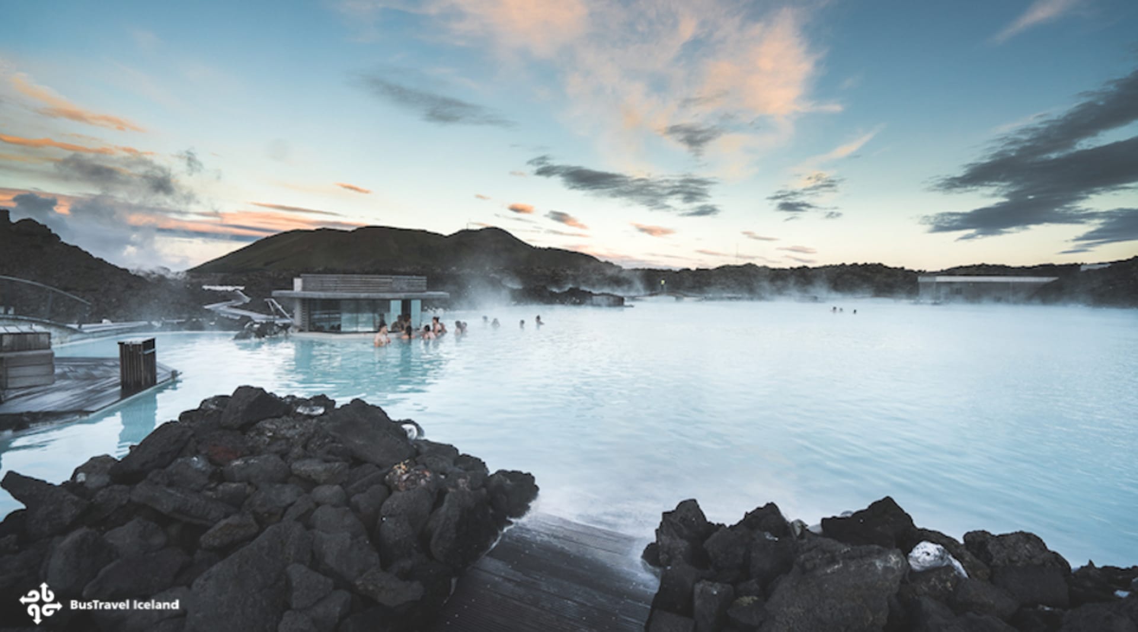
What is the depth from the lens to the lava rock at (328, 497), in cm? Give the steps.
Edges: (309, 495), (346, 495)
Actual size parallel to the image plane: about 36.4 cm
Size in pixels = 346 - 309 = 37 px
Focal length: about 530 px
Distance = focal length * actual size / size in pixels = 530 * 36.4 / 37 = 521.4 cm
